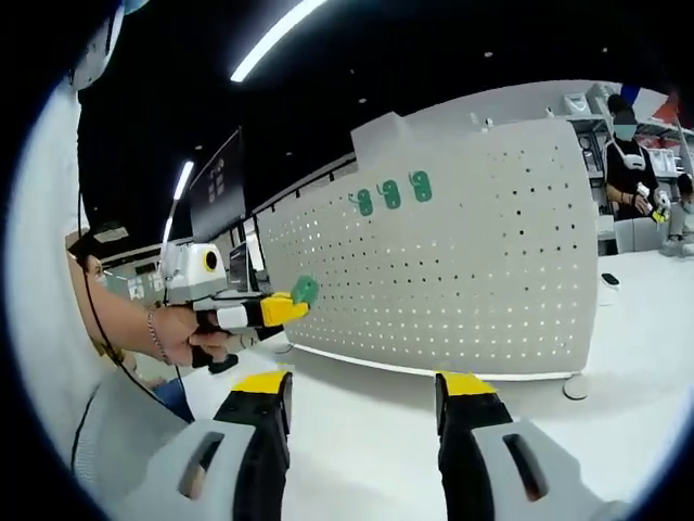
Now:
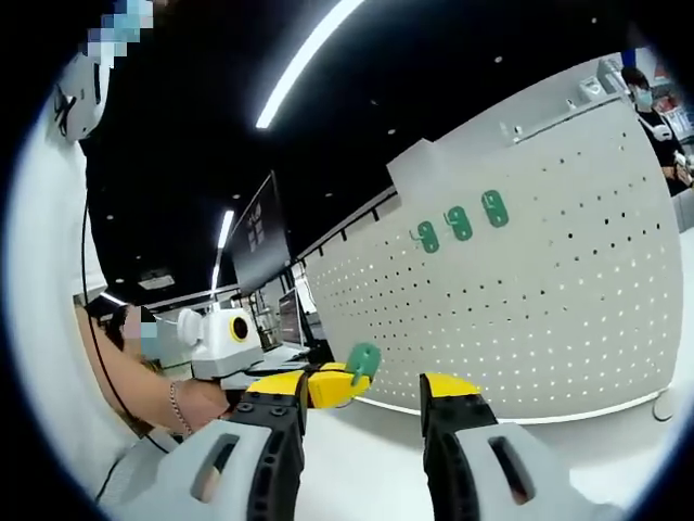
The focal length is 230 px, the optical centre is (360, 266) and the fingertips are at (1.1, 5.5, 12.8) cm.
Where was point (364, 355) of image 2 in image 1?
[306, 288]
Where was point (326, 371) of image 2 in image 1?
[275, 297]
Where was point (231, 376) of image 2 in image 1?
[201, 299]
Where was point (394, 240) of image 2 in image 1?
[337, 201]
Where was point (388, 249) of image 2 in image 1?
[332, 209]
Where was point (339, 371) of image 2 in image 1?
[285, 298]
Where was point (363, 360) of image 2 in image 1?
[304, 291]
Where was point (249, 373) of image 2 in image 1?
[216, 299]
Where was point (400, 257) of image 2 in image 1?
[340, 217]
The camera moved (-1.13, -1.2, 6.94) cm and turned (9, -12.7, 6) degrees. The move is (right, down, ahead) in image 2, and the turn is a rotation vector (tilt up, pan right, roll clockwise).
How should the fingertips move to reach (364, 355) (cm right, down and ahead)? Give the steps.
Match in image 1: (306, 288)
Lens distortion: too large to triangulate
Depth by eye ≈ 17.4 cm
Right of the camera ≈ 0.4 cm
Down from the camera ≈ 7.1 cm
From the fingertips = (right, down, depth) - fingertips = (0.4, 7.1, 17.4) - (1.1, 5.5, 12.8) = (-0.7, 1.6, 4.6) cm
Between the fingers? no
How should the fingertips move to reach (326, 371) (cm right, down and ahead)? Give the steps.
Match in image 1: (275, 297)
Lens distortion: too large to triangulate
Depth by eye ≈ 17.6 cm
Right of the camera ≈ -2.8 cm
Down from the camera ≈ 8.7 cm
From the fingertips = (right, down, depth) - fingertips = (-2.8, 8.7, 17.6) - (1.1, 5.5, 12.8) = (-3.9, 3.2, 4.8) cm
Between the fingers? no
